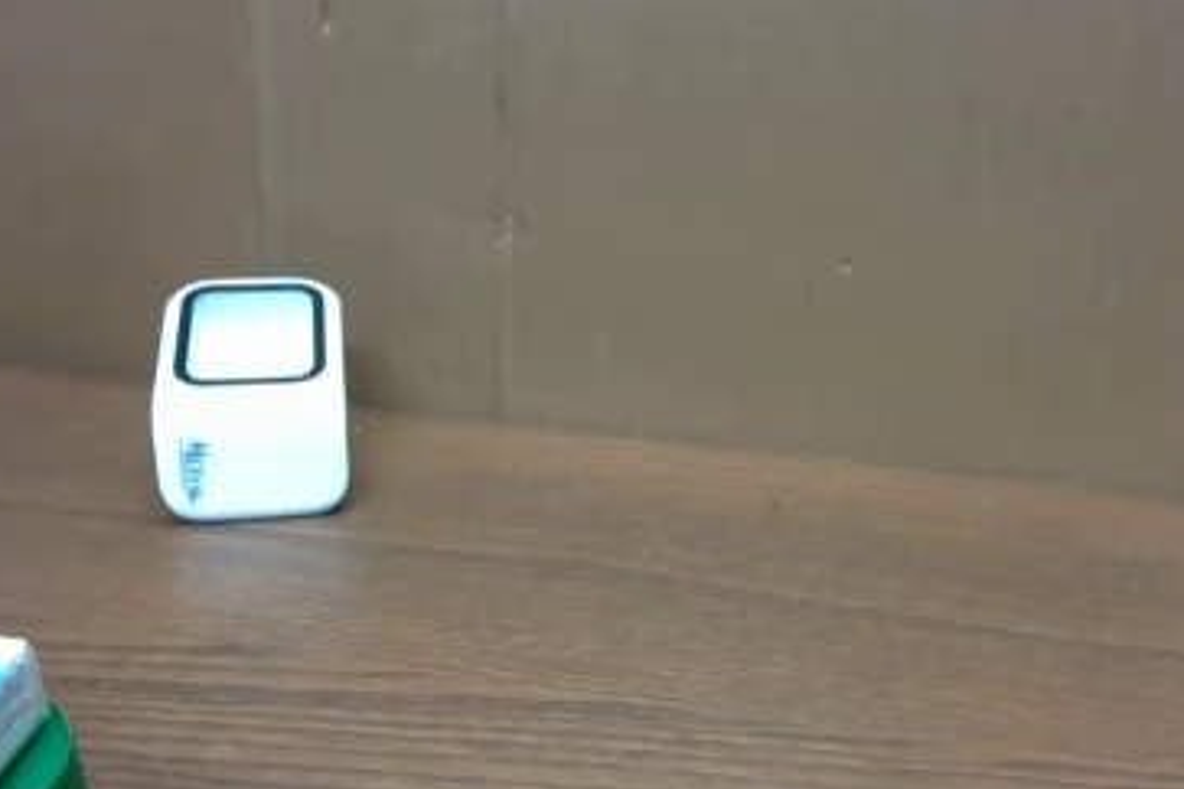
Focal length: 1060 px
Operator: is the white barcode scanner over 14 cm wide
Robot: no
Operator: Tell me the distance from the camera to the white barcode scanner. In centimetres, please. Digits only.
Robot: 50.7
